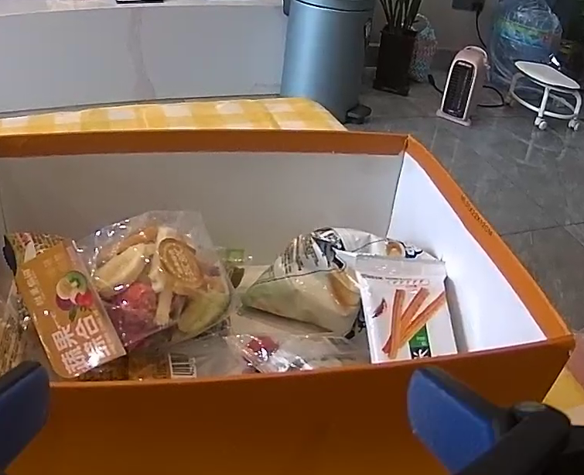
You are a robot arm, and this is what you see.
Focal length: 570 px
What's the distance to the white stick-snack packet near 407,311 from the camera position? Answer in centimetres. A rough figure will do. Answer in a sentence. -> The camera sees the white stick-snack packet near 407,311 at a depth of 34 centimetres.
what is the distance from camera to point 545,227 minus the distance to point 173,339
Answer in centimetres. A rough figure will do. Answer in a sentence. -> The range offset of point 545,227 beyond point 173,339 is 107 centimetres.
I'd like the distance from the camera to the green-white bag near 302,283. Answer in centimetres. A rough figure will do. Answer in a sentence. -> As far as I can tell, the green-white bag near 302,283 is 37 centimetres from the camera.
